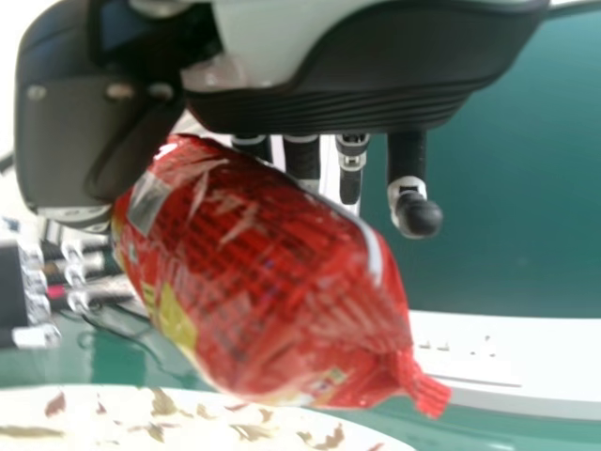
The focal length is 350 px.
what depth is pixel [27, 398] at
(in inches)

approx. 6.9 in

